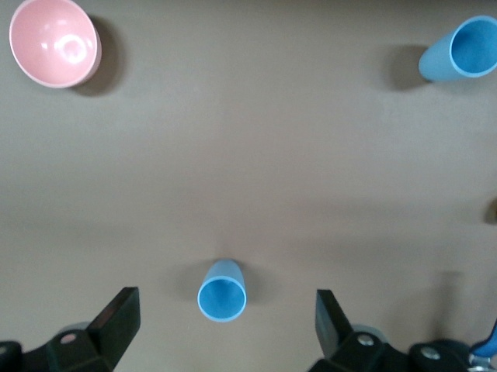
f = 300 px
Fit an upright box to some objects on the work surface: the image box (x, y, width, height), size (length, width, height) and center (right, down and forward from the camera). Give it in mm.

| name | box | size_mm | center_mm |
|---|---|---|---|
| blue plastic cup | [197, 260, 50, 62] | [81, 77, 99] | [-44, 179, 541] |

